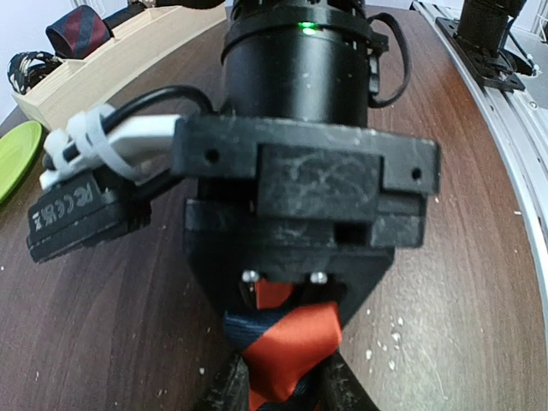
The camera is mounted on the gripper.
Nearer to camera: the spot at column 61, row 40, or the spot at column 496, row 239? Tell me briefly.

The nearer one is the spot at column 496, row 239.

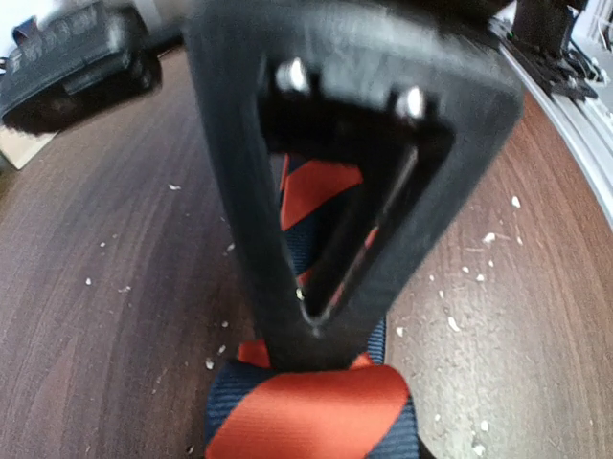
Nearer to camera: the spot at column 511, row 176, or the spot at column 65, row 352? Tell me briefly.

The nearer one is the spot at column 65, row 352.

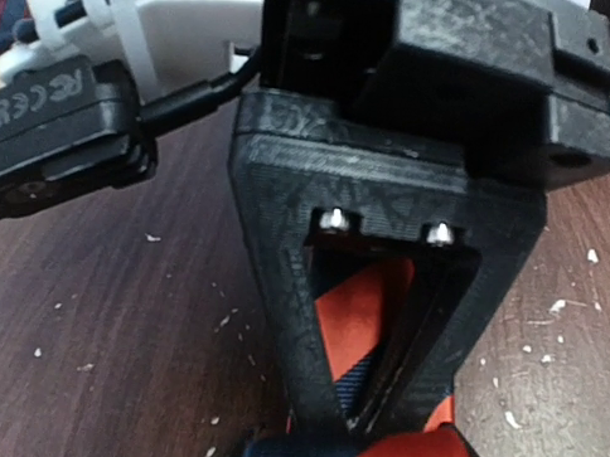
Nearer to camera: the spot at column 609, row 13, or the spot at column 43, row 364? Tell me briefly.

The nearer one is the spot at column 43, row 364.

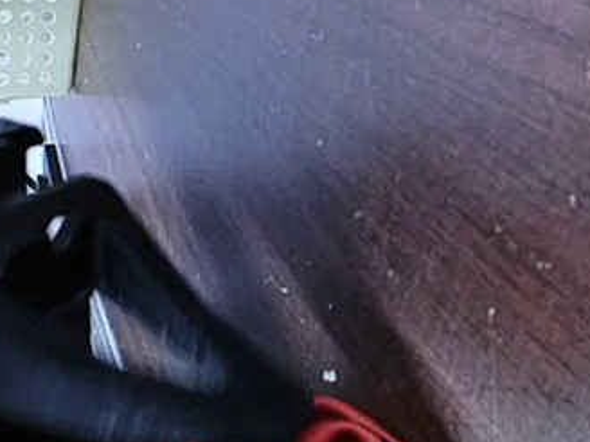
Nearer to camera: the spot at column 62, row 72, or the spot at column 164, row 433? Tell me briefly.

The nearer one is the spot at column 164, row 433.

